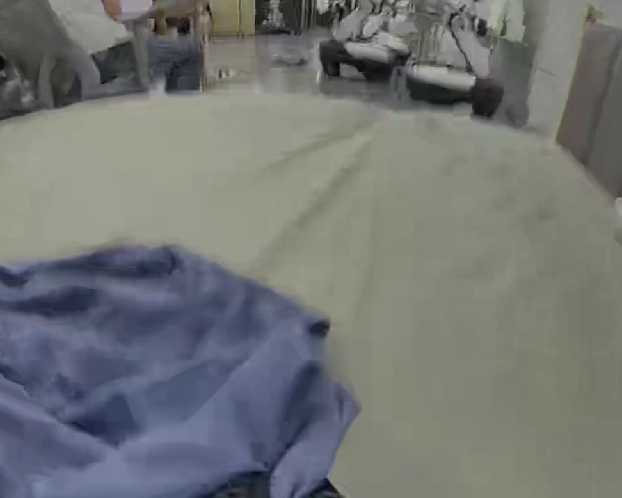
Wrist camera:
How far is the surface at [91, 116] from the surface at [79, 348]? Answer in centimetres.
Around 76.8 centimetres, point to point.
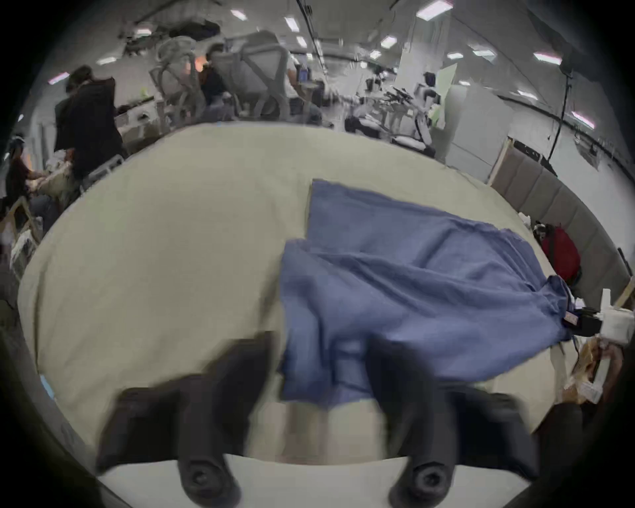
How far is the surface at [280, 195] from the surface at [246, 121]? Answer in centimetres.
Around 107.0 centimetres, point to point.
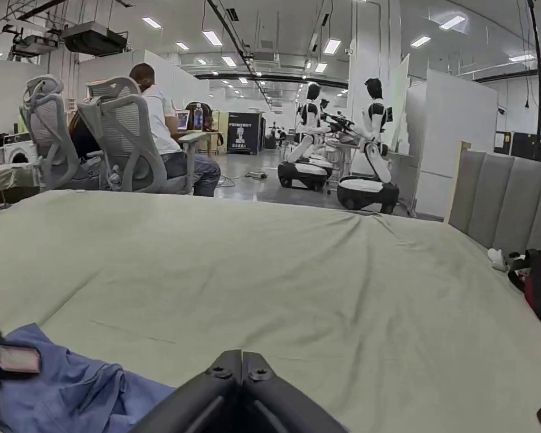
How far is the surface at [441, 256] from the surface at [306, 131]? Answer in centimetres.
Around 316.8 centimetres, point to point.
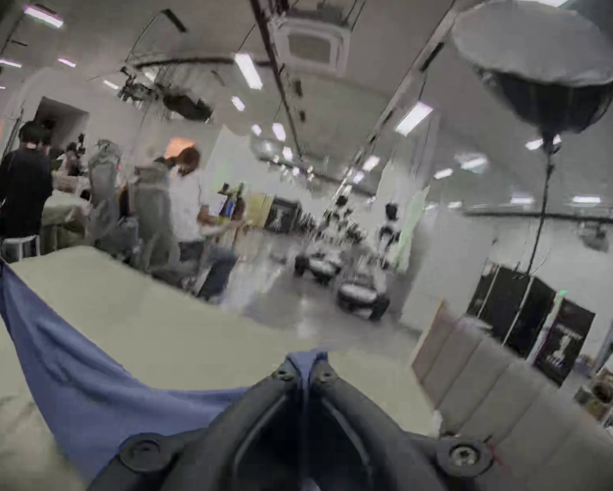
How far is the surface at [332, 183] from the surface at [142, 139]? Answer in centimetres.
Around 658.0 centimetres, point to point.
